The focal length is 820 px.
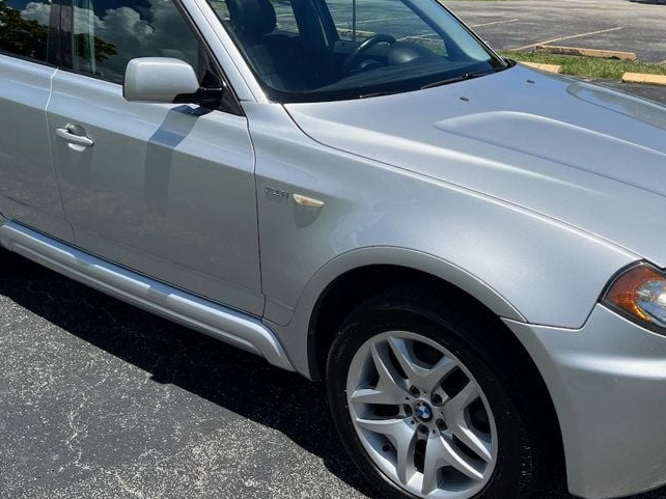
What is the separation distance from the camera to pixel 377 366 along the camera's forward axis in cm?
263

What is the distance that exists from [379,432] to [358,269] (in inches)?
21.9

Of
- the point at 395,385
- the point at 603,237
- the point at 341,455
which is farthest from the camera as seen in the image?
the point at 341,455

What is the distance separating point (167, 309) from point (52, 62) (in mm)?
1243

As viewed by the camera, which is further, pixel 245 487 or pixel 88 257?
pixel 88 257

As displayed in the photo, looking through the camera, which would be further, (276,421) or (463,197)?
(276,421)

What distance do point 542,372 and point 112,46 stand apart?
2.20 metres

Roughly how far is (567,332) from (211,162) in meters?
1.39

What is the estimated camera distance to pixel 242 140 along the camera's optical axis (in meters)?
2.85

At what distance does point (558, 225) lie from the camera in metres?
2.22

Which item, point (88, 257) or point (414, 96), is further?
point (88, 257)

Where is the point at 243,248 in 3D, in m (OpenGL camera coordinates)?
(-0.32, 0.01, -2.90)

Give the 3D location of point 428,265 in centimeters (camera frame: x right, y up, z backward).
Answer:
(28, -4, -235)

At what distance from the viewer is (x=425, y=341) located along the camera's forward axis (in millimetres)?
2452

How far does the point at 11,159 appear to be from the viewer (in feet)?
12.4

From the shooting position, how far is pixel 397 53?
3420 mm

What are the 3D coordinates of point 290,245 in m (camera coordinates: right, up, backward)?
(-0.14, 0.02, -2.74)

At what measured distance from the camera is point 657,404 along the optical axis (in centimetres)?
215

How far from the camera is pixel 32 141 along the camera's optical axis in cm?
360

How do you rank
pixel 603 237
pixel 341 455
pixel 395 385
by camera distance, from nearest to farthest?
pixel 603 237, pixel 395 385, pixel 341 455

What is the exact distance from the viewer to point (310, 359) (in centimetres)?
287

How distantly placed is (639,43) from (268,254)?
15.6 metres

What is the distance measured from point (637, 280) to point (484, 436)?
0.68 m
